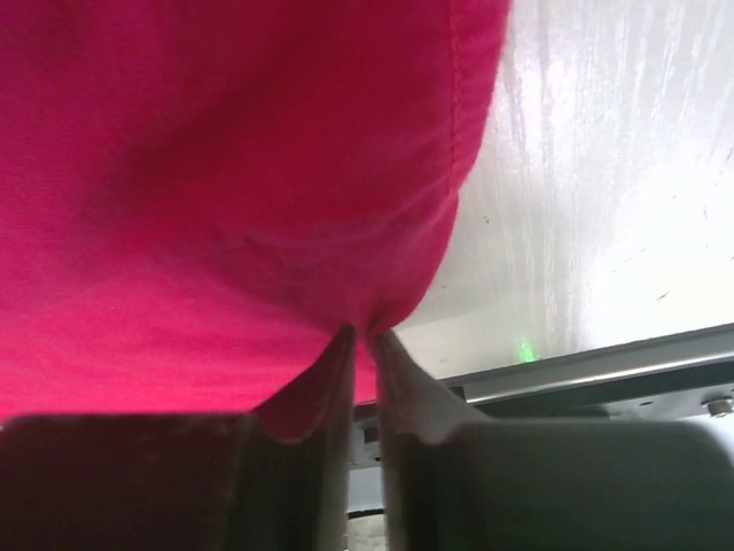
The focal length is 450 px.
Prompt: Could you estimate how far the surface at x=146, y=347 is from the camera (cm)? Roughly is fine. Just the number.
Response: 14

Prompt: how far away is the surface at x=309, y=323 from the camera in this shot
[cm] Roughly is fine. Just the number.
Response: 13

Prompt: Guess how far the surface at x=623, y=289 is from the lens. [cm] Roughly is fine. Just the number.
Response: 14

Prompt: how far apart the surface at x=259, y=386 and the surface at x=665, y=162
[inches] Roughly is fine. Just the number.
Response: 6

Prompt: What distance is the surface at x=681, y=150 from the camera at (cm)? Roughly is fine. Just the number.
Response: 9

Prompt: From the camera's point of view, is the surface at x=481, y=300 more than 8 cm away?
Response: yes

